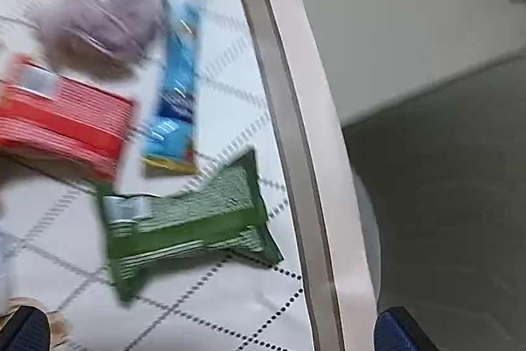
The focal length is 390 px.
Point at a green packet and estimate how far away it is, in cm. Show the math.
Position in the image: (187, 221)
Edges: (104, 245), (265, 206)
Size in pixels = √((265 − 104)² + (245 − 206)²) = 166 px
Actual size ≈ 9.2 cm
Depth = focal length × actual size ÷ size in pixels = 390 × 9.2 ÷ 166 = 21.6 cm
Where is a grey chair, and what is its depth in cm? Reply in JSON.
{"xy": [499, 212], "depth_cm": 25.3}
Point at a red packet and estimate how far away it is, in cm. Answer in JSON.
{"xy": [64, 124], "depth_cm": 21.3}
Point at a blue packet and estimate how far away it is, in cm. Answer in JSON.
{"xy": [177, 67], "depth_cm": 22.8}
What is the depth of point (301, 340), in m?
0.200
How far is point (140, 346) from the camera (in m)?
0.200
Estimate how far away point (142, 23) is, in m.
0.234
